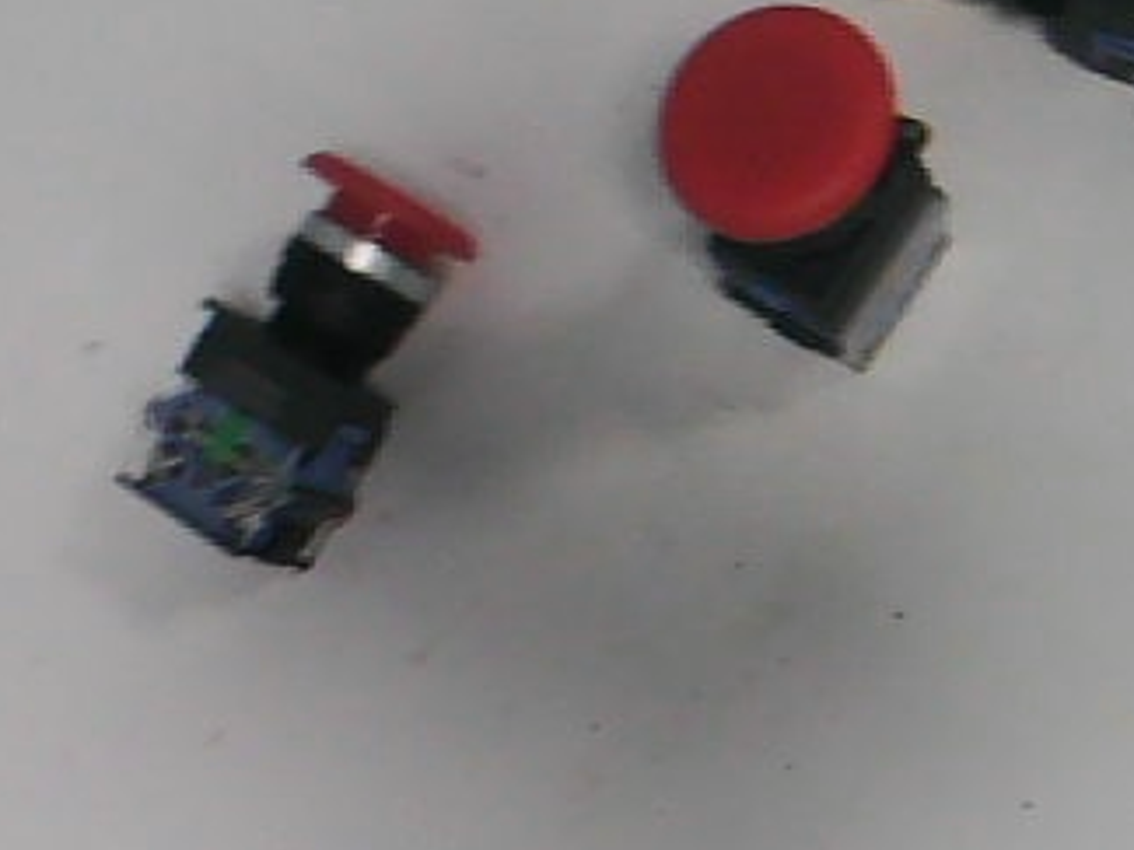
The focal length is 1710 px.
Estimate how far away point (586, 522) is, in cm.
33.5
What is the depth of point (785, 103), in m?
0.260
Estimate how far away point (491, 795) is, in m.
0.333
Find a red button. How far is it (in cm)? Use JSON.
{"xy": [782, 99], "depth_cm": 26.0}
